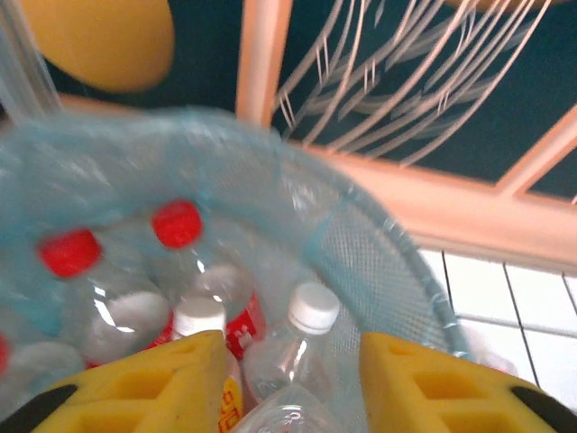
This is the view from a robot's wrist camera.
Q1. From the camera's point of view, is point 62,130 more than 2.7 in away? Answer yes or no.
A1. yes

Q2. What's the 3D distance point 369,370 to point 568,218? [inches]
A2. about 22.7 in

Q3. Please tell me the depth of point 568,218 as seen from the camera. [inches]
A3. about 20.0 in

